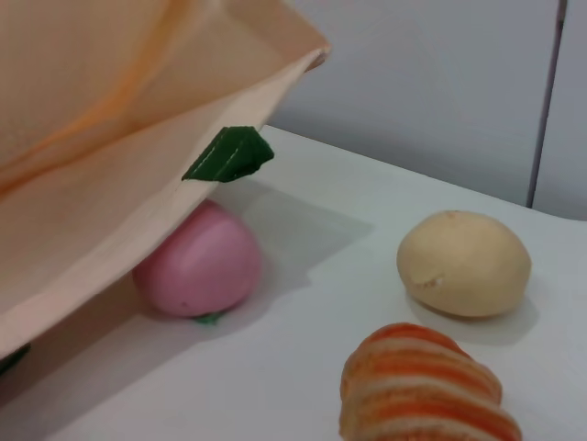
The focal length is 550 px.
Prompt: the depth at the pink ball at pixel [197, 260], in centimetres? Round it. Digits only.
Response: 27

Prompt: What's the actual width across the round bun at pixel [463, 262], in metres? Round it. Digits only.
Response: 0.06

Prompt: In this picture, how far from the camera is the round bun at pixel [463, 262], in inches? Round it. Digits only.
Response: 10

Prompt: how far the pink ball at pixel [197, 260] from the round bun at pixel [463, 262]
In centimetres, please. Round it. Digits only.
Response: 13

